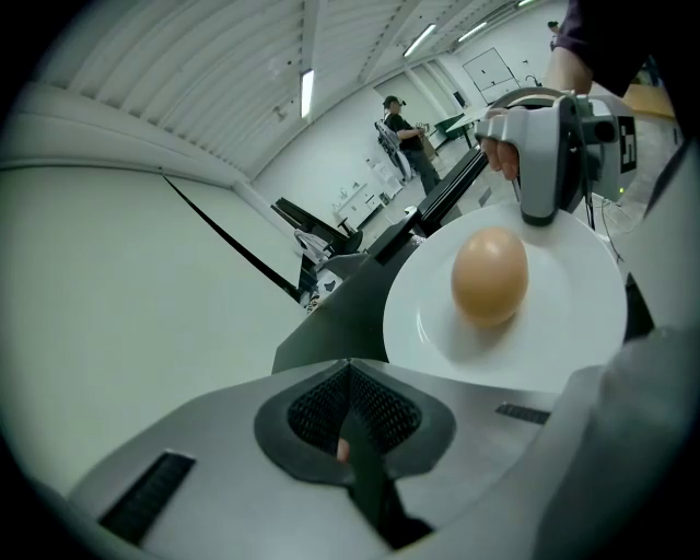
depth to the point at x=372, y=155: 399 centimeters
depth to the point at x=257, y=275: 147 centimeters
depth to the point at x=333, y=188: 407 centimeters
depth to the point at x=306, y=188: 390 centimeters
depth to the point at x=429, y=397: 6 centimeters
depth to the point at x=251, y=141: 245 centimeters
